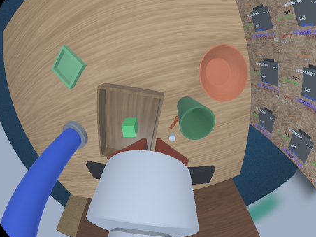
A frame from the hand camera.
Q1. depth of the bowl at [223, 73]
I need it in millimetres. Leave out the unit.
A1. 249

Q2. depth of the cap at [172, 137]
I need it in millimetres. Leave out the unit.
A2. 310

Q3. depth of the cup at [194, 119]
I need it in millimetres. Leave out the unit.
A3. 264

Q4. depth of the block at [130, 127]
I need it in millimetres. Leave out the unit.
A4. 263

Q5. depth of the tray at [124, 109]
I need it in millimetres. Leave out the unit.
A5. 290

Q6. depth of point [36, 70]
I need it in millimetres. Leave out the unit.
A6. 235

